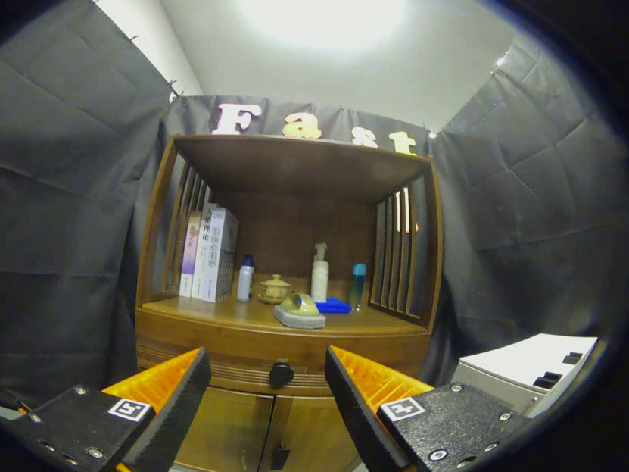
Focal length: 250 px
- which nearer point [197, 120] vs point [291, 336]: point [291, 336]
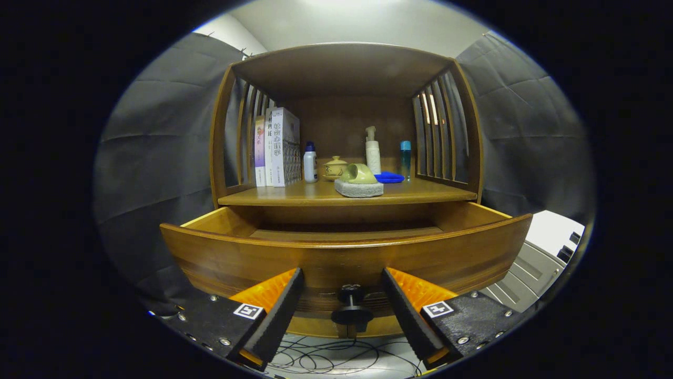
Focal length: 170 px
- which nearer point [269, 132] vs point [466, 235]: point [466, 235]
